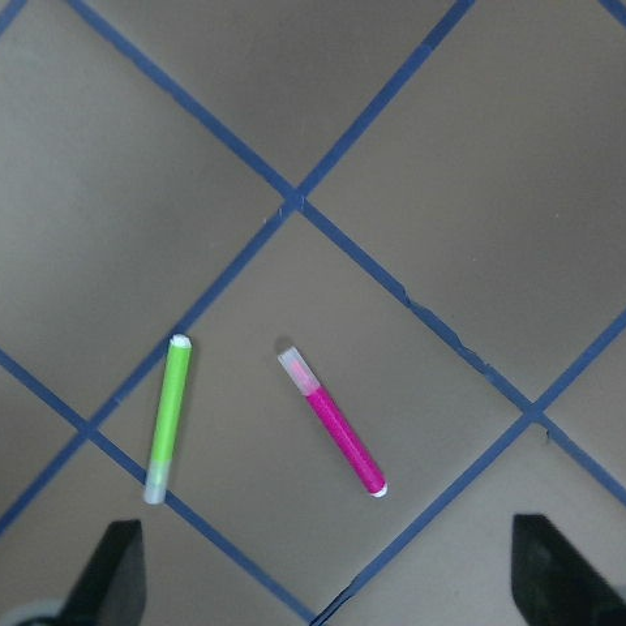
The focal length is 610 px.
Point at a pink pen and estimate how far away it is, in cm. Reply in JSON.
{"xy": [356, 453], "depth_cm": 45.2}
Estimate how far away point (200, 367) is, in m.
0.459
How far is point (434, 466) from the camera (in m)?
0.462
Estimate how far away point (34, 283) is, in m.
0.455
